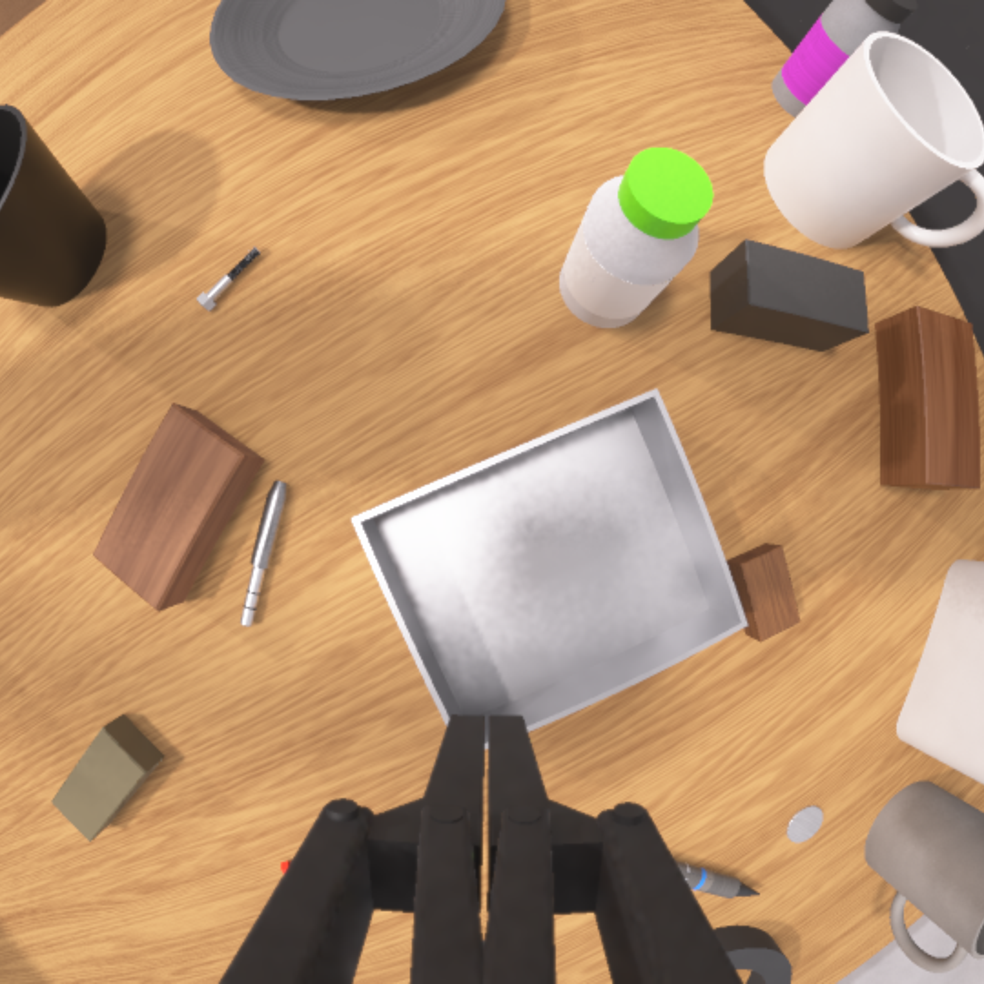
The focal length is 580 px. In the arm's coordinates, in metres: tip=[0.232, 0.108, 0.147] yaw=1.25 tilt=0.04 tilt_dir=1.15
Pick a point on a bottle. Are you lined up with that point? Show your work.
Bottle: pixel (635, 237)
Where the gripper would land: (474, 620)
Offset right in the image ≈ 0.052 m
Offset up in the image ≈ 0.144 m
Image right, in the arm's axes = (cos(yaw), sin(yaw)) = (cos(1.25), sin(1.25)) = (0.315, 0.949)
Image up, in the arm's axes = (-sin(yaw), cos(yaw)) = (-0.949, 0.315)
Move = offset right · image right + offset up · image up = 0.052 · (0.315, 0.949) + 0.144 · (-0.949, 0.315) = (-0.120, 0.095) m
Goal = tip + move = (0.232, 0.108) + (-0.120, 0.095) = (0.112, 0.203) m
Length of the move = √((-0.120)² + 0.095²) = 0.153 m
Lined up (within 0.02 m)? 0.153 ≥ 0.02, so no
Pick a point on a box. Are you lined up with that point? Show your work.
Box: pixel (788, 297)
Where the gripper would land: (474, 620)
Offset right in the image ≈ 0.137 m
Offset up in the image ≈ 0.143 m
Image right, in the arm's axes = (cos(yaw), sin(yaw)) = (cos(1.25), sin(1.25)) = (0.315, 0.949)
Image up, in the arm's axes = (-sin(yaw), cos(yaw)) = (-0.949, 0.315)
Move = offset right · image right + offset up · image up = 0.137 · (0.315, 0.949) + 0.143 · (-0.949, 0.315) = (-0.093, 0.175) m
Goal = tip + move = (0.232, 0.108) + (-0.093, 0.175) = (0.139, 0.283) m
Length of the move = √((-0.093)² + 0.175²) = 0.198 m
Lined up (within 0.02 m)? 0.198 ≥ 0.02, so no
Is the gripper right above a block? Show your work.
Block: pixel (764, 591)
Where the gripper would land: (474, 620)
Offset right in the image ≈ 0.135 m
Offset up in the image ≈ 0.012 m
Image right, in the arm's axes = (cos(yaw), sin(yaw)) = (cos(1.25), sin(1.25)) = (0.315, 0.949)
Image up, in the arm's axes = (-sin(yaw), cos(yaw)) = (-0.949, 0.315)
Move = offset right · image right + offset up · image up = 0.135 · (0.315, 0.949) + 0.012 · (-0.949, 0.315) = (0.031, 0.132) m
Goal = tip + move = (0.232, 0.108) + (0.031, 0.132) = (0.263, 0.240) m
Length of the move = √(0.031² + 0.132²) = 0.136 m
Lined up (within 0.02 m)? 0.136 ≥ 0.02, so no
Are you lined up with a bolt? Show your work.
Bolt: pixel (226, 281)
Where the gripper would land: (474, 620)
Offset right in the image ≈ -0.121 m
Offset up in the image ≈ 0.159 m
Image right, in the arm's axes = (cos(yaw), sin(yaw)) = (cos(1.25), sin(1.25)) = (0.315, 0.949)
Image up, in the arm's axes = (-sin(yaw), cos(yaw)) = (-0.949, 0.315)
Move = offset right · image right + offset up · image up = -0.121 · (0.315, 0.949) + 0.159 · (-0.949, 0.315) = (-0.189, -0.065) m
Goal = tip + move = (0.232, 0.108) + (-0.189, -0.065) = (0.043, 0.043) m
Length of the move = √((-0.189)² + (-0.065)²) = 0.200 m
Lined up (within 0.02 m)? 0.200 ≥ 0.02, so no
